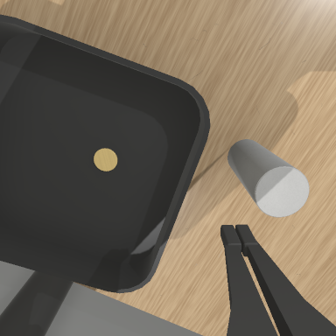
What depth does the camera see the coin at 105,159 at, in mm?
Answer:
approx. 225mm
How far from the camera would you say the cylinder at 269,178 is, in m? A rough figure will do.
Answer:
approx. 0.14m
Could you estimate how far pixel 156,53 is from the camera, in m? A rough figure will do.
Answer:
approx. 0.21m
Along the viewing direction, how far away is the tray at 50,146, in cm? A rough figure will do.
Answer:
approx. 23cm
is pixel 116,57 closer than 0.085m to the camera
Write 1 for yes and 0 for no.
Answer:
0
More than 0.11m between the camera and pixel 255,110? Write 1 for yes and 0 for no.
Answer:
1
